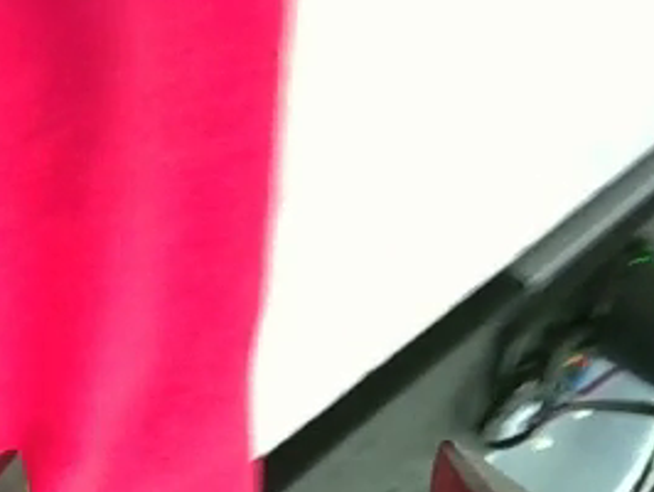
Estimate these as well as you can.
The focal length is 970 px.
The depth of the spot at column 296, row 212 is 25.7 centimetres.
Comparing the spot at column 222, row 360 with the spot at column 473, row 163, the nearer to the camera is the spot at column 222, row 360.
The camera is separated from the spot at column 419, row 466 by 42.6 centimetres.
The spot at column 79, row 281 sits 19.4 centimetres from the camera.
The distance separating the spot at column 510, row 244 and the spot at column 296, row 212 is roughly 16.1 centimetres.
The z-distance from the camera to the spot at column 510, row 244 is 39.6 centimetres.
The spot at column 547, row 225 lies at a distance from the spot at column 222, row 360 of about 21.0 centimetres.
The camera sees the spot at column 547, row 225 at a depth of 41.9 centimetres.
